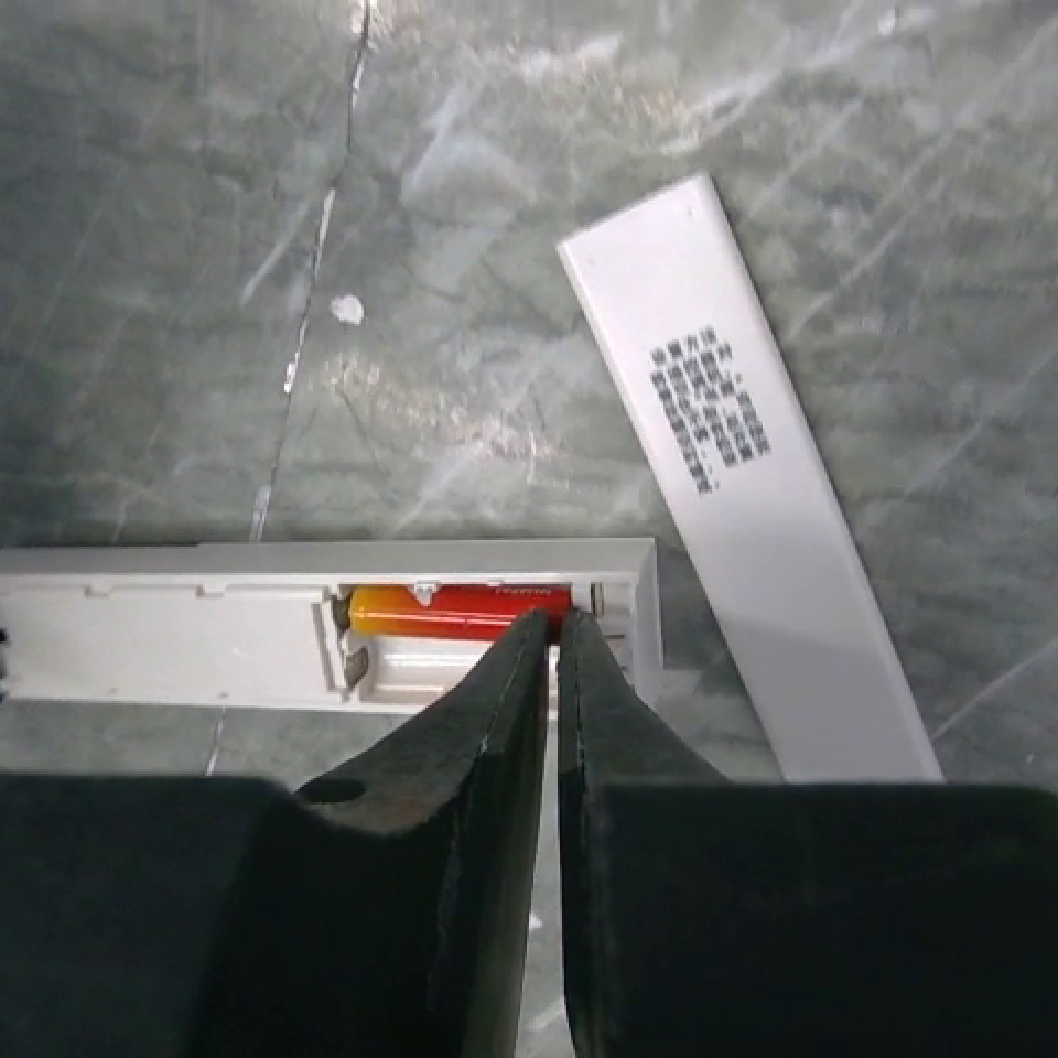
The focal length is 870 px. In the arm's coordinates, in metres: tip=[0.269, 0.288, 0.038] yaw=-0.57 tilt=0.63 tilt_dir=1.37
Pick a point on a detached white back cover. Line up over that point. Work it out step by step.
Detached white back cover: at (660, 276)
Spot straight below the gripper: (593, 581)
Offset right in the picture ≈ 0.014 m
Offset up in the picture ≈ 0.059 m
Picture right, in the arm's axes = (cos(yaw), sin(yaw)) = (cos(-0.57), sin(-0.57)) = (0.842, -0.540)
Picture up, in the arm's axes = (-sin(yaw), cos(yaw)) = (0.540, 0.842)
Move = offset right × picture right + offset up × picture up = 0.014 × (0.842, -0.540) + 0.059 × (0.540, 0.842) = (0.044, 0.042) m
Goal = tip + move = (0.269, 0.288) + (0.044, 0.042) = (0.313, 0.330) m
Length of the move = √(0.044² + 0.042²) = 0.061 m
Lined up before the move (within 0.02 m)? 0.061 ≥ 0.02, so no
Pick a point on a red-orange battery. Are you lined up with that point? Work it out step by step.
Red-orange battery: at (463, 611)
Spot straight below the gripper: (593, 581)
Offset right in the picture ≈ -0.019 m
Offset up in the picture ≈ 0.000 m
Picture right, in the arm's axes = (cos(yaw), sin(yaw)) = (cos(-0.57), sin(-0.57)) = (0.842, -0.540)
Picture up, in the arm's axes = (-sin(yaw), cos(yaw)) = (0.540, 0.842)
Move = offset right × picture right + offset up × picture up = -0.019 × (0.842, -0.540) + 0.000 × (0.540, 0.842) = (-0.016, 0.010) m
Goal = tip + move = (0.269, 0.288) + (-0.016, 0.010) = (0.253, 0.298) m
Length of the move = √((-0.016)² + 0.010²) = 0.019 m
Lined up (within 0.02 m)? 0.019 < 0.02, so yes
